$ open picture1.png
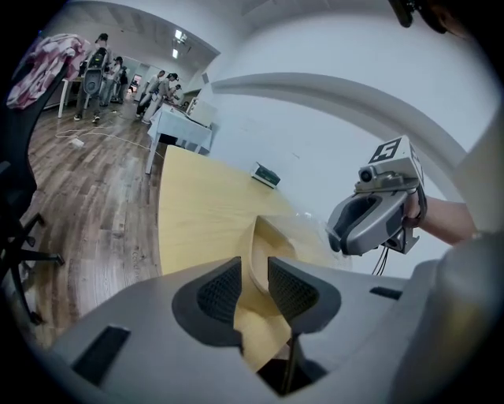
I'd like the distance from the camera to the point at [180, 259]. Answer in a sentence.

Its depth is about 135 mm.

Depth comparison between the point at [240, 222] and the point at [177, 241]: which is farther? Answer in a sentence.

The more distant is the point at [240, 222].

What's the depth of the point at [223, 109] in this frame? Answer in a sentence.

That's 1356 mm.

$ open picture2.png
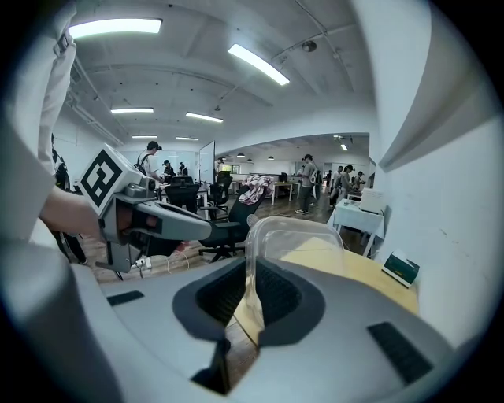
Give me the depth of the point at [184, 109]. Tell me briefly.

Maybe 2958 mm.

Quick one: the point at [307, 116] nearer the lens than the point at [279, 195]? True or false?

True

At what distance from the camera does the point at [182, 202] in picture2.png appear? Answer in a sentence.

The point at [182, 202] in picture2.png sits about 1707 mm away.

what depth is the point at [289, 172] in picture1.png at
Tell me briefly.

Maybe 704 mm.

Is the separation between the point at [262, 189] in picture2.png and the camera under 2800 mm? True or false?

True

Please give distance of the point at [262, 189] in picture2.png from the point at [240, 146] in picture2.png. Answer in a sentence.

My estimate is 3686 mm.

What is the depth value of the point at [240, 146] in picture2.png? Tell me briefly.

Approximately 4381 mm.

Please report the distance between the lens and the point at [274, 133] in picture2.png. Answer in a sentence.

I'd estimate 3266 mm.

